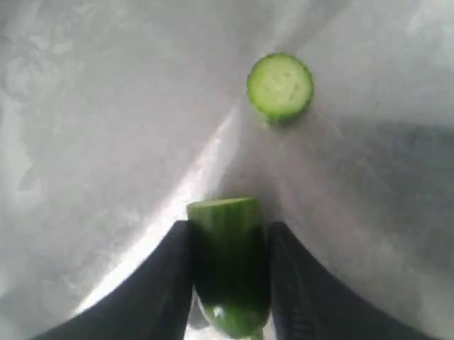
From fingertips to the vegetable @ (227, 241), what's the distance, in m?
roughly 0.012 meters
